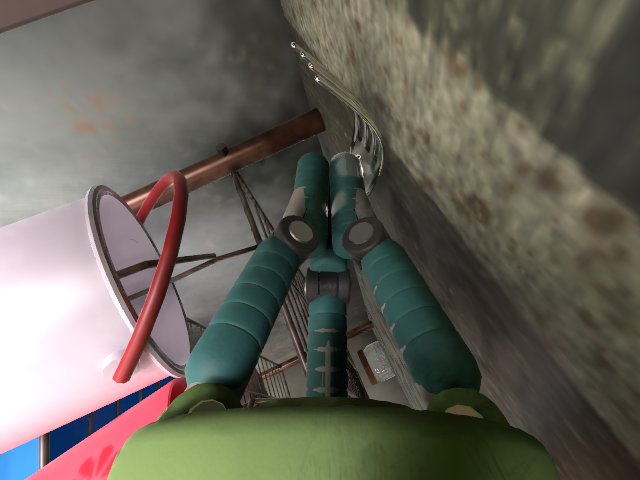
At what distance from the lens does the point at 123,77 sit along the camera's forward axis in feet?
0.540

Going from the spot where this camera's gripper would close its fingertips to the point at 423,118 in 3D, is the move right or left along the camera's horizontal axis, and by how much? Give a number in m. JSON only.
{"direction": "right", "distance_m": 0.023}

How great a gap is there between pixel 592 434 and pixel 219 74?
220 millimetres

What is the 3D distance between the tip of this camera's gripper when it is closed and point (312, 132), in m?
0.086

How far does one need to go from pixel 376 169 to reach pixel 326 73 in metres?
0.043

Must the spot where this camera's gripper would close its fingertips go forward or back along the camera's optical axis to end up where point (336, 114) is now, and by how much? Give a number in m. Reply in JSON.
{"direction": "forward", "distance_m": 0.031}

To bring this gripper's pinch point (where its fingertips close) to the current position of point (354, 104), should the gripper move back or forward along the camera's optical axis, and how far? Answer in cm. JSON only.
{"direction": "back", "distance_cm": 3.5}

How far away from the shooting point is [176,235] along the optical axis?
95mm

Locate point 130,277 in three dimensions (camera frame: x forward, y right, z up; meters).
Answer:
(0.158, -0.099, -0.020)

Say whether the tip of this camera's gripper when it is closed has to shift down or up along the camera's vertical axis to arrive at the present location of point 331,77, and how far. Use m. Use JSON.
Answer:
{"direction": "up", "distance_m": 0.030}

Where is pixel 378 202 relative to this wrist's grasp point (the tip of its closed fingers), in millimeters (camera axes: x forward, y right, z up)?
(29, 27, -3)

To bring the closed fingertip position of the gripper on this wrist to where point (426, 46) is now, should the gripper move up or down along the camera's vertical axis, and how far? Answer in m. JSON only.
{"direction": "up", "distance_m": 0.019}

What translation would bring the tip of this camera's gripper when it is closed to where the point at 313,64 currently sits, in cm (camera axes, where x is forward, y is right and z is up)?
(-4.3, -0.6, 2.7)

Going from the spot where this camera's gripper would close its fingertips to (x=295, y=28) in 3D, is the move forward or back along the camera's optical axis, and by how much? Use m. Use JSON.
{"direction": "forward", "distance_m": 0.032}

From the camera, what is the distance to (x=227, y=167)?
0.195 m

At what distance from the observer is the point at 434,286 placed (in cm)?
13.1

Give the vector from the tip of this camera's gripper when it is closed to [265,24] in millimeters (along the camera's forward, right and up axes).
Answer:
(43, -35, 99)

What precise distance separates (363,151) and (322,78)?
0.167 feet

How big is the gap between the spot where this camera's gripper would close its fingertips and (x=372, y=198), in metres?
0.045

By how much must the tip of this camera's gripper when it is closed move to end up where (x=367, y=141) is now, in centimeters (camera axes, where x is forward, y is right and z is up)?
(-0.2, 1.6, 1.9)
